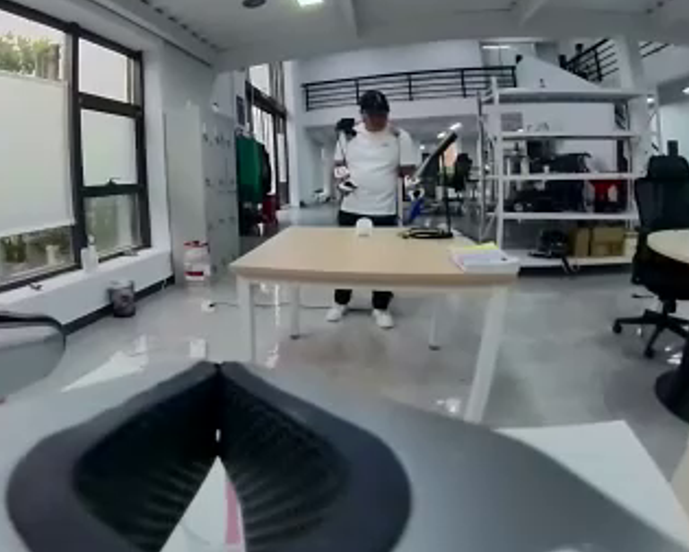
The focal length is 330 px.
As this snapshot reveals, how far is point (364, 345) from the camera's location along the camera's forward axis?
2.205 meters

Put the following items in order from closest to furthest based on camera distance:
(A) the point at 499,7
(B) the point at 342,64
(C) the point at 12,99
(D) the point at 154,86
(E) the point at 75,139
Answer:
1. (C) the point at 12,99
2. (E) the point at 75,139
3. (D) the point at 154,86
4. (A) the point at 499,7
5. (B) the point at 342,64

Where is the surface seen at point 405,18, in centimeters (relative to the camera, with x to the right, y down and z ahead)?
(91.0, -282.2, 320.9)

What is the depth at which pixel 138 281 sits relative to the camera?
2.619 m

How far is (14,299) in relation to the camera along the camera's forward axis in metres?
1.438

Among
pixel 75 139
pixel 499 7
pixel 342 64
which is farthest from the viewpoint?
pixel 342 64

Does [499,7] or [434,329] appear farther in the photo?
[499,7]

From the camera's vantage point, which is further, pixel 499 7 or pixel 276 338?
pixel 499 7

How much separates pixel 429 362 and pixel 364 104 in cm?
159.7

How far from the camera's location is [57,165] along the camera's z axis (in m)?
1.828

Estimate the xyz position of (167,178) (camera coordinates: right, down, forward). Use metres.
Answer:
(-1.702, -0.927, 2.799)

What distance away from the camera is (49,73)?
5.037ft

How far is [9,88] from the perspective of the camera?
4.078 ft

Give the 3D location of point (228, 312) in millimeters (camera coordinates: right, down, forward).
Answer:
(-890, 310, 2534)

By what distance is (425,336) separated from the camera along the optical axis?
2.333 m

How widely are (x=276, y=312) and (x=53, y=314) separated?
167.9cm

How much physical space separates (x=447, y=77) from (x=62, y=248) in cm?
514.8

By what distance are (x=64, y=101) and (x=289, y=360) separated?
2658mm

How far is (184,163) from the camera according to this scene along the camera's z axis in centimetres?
272.3

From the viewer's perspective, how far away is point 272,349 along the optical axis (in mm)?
2084

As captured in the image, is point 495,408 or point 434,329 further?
point 434,329

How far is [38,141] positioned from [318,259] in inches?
91.75

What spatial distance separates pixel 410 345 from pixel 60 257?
2739 millimetres
